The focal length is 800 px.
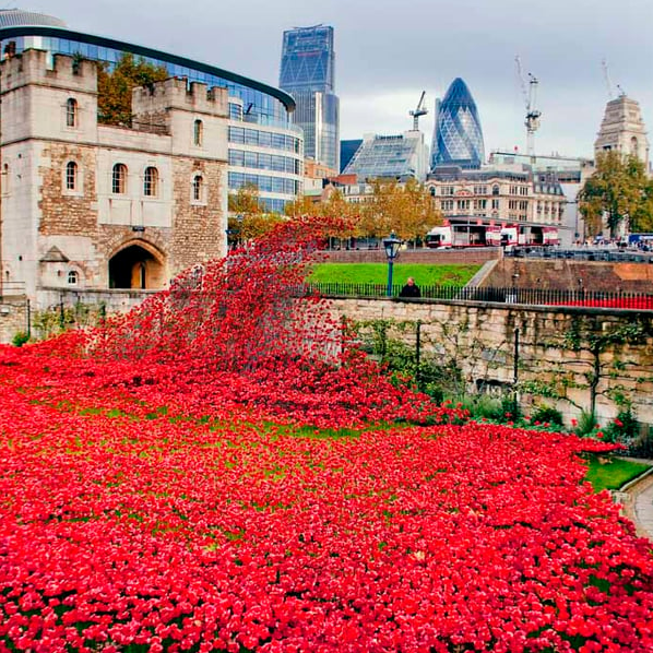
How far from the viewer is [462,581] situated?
853 centimetres

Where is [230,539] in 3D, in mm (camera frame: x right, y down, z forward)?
(-1200, 2681, 9992)

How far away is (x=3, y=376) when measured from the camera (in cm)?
2144

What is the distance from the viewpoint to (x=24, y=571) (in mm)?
8734

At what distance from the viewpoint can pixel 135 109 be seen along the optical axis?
37094 millimetres

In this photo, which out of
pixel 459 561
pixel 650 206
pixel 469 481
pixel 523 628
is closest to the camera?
pixel 523 628

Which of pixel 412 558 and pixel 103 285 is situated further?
pixel 103 285

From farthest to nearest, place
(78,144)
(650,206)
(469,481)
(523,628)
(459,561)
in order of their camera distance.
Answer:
(650,206)
(78,144)
(469,481)
(459,561)
(523,628)

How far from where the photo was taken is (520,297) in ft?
62.3

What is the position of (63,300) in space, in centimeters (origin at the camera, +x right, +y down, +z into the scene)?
(-956, -93, 2895)

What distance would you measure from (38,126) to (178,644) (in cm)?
2727

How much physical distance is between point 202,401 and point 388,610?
10335 millimetres

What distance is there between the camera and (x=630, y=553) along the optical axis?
8.91m

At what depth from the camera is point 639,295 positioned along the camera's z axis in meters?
19.3

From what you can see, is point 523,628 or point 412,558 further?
point 412,558

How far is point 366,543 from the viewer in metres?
9.65

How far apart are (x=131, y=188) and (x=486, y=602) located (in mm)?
28669

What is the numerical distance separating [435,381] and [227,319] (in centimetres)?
579

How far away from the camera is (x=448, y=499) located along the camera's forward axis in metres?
11.3

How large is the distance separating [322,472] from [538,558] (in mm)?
4322

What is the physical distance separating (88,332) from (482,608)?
67.2ft

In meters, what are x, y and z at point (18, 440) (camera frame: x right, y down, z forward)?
(-5.66, 2.09, 14.59)

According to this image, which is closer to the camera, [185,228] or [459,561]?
[459,561]
